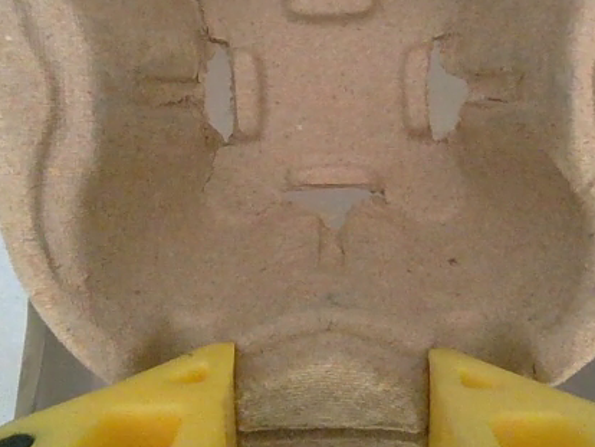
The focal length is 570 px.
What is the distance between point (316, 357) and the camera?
87mm

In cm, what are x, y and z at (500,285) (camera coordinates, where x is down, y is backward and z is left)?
(1.1, -9.8, -3.6)

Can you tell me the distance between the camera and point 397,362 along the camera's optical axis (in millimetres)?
88

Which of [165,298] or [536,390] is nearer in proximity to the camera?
[536,390]

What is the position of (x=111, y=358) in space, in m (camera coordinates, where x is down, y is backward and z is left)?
(0.021, -0.093, 0.029)

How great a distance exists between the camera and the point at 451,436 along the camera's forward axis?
0.233ft

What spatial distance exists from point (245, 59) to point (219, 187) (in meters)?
0.028

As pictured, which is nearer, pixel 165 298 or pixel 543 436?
pixel 543 436

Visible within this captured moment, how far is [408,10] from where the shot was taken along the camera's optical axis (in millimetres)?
116

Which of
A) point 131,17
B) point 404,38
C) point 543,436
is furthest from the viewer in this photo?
point 404,38

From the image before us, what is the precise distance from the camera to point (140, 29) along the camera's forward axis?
99 millimetres

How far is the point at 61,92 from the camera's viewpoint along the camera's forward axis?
0.279 ft

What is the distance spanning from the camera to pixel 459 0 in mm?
110

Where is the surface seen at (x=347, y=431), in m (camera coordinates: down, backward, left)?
(0.031, -0.088, -0.008)

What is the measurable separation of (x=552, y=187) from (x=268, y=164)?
2.35 inches

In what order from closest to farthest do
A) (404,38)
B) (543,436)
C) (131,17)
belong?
(543,436) → (131,17) → (404,38)

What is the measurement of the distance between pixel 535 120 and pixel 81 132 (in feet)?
0.240

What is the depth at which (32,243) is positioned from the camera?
0.286 feet

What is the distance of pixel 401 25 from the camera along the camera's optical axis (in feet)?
0.386

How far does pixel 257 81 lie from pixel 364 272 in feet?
0.159

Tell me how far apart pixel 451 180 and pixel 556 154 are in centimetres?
3.0

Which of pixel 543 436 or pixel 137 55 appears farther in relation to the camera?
pixel 137 55

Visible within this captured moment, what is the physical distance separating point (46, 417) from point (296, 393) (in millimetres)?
34
